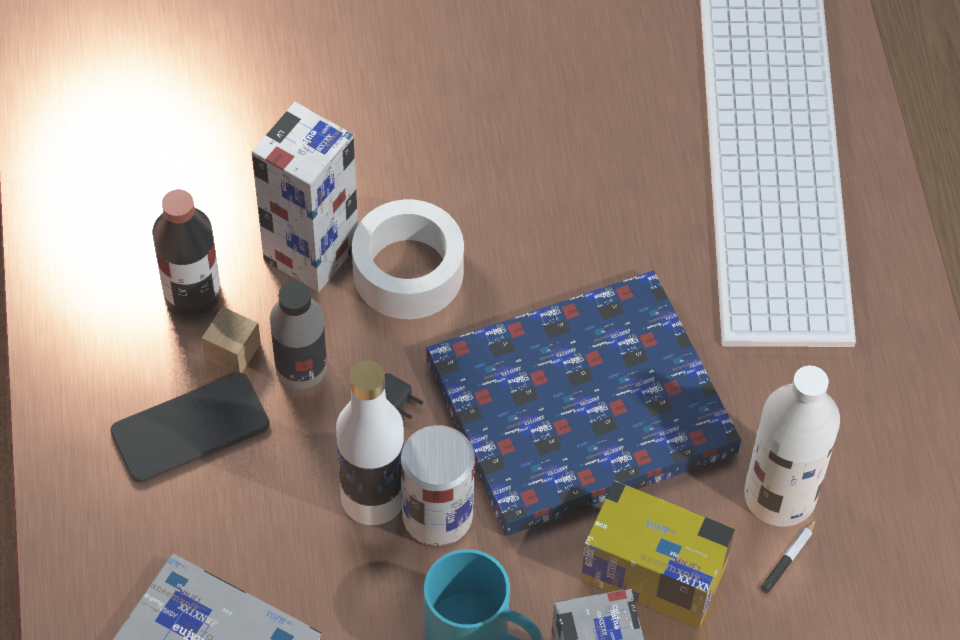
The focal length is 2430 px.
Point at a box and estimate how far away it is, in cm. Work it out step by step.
Location: (306, 195)
Edges: (257, 199), (356, 194)
Size in the image = √((356 − 257)² + (199 − 194)²) = 99 px
True size ≈ 9.6 cm
Distance from the camera = focal length × true size ÷ size in the image = 2430 × 9.6 ÷ 99 = 235.6 cm
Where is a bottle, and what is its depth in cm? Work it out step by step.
Location: (186, 256)
Edges: (156, 257), (214, 247)
Size in the image = √((214 − 156)² + (257 − 247)²) = 59 px
True size ≈ 5.6 cm
Distance from the camera = focal length × true size ÷ size in the image = 2430 × 5.6 ÷ 59 = 230.6 cm
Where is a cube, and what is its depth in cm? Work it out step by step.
Location: (231, 340)
Edges: (219, 364), (243, 316)
Size in the image = √((243 − 219)² + (364 − 316)²) = 54 px
True size ≈ 5.2 cm
Distance from the camera = focal length × true size ÷ size in the image = 2430 × 5.2 ÷ 54 = 234.0 cm
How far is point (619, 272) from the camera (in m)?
2.42
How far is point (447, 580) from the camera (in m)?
2.20
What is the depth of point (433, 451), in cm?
217.8
